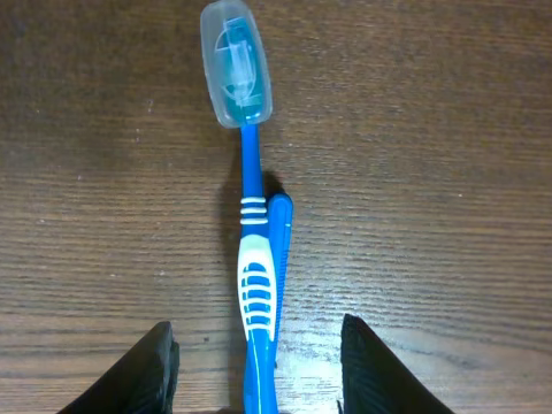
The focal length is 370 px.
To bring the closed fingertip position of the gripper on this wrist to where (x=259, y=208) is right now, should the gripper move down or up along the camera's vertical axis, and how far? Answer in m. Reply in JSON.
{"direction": "up", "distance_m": 0.034}

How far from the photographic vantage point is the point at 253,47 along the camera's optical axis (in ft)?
0.355

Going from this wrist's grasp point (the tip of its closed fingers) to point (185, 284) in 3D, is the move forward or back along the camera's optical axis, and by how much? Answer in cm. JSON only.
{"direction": "forward", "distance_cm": 4.9}

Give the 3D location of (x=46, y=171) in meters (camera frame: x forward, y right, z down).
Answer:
(0.124, -0.081, -0.012)

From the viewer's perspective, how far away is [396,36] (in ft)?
0.445

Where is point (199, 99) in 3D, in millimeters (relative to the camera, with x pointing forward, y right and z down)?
(128, -27, -38)

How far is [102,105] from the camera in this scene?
4.82 inches

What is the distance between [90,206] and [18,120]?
37mm

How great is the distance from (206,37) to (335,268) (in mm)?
98

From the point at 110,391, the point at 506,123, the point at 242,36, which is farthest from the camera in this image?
the point at 506,123

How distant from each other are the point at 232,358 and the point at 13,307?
8.8 centimetres

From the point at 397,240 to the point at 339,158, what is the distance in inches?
1.68

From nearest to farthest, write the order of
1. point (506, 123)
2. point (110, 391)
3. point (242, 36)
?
point (110, 391)
point (242, 36)
point (506, 123)

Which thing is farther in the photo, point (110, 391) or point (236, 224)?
point (236, 224)

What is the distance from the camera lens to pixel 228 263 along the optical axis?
14.5cm

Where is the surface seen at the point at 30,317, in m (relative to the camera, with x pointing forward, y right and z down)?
(0.135, -0.095, 0.043)

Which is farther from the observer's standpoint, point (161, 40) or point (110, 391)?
point (161, 40)

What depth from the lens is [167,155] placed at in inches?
5.14

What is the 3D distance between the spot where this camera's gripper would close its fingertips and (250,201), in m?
0.048

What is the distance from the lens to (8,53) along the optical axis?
11.3 centimetres

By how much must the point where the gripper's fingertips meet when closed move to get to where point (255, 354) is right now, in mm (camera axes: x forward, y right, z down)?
(37, 1, 17)

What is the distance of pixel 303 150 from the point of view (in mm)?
139

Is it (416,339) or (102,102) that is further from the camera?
(416,339)

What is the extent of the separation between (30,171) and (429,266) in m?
0.158

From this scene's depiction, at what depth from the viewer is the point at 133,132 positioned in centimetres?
12.6

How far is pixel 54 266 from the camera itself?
132mm

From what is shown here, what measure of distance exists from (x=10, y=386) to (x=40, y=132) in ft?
0.341
